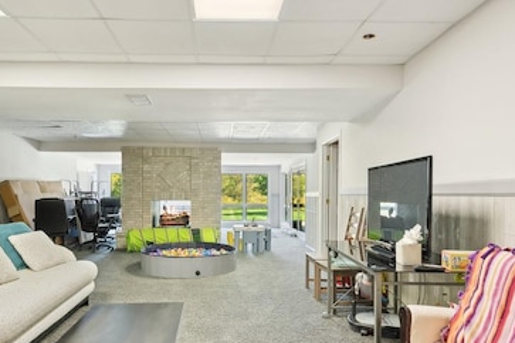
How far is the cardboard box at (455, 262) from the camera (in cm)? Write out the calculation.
Edge pixels: (440, 251), (473, 252)
Actual size ≈ 21.1 cm
Size in the image = √((473 - 440)² + (252 - 251)²) = 33 px
Focal length ≈ 390 px
Depth = focal length · actual size / size in the image = 390 · 21.1 / 33 = 249.4 cm
